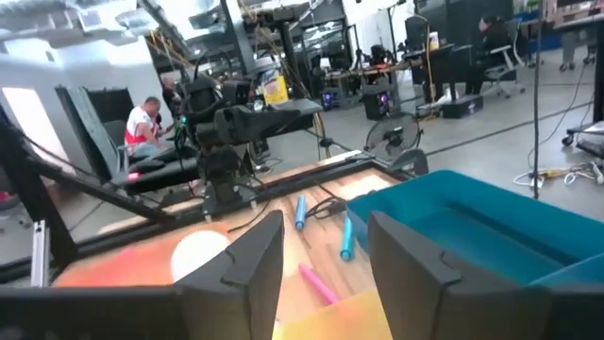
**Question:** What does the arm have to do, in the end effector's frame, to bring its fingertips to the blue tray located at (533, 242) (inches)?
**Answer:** right: 10.8 in; down: 6.0 in; forward: 8.6 in

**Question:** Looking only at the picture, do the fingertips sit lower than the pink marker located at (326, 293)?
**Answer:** no

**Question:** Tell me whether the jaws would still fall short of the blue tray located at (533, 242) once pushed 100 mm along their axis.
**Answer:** yes

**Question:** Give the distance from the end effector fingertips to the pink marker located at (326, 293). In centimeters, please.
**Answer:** 29.9 cm

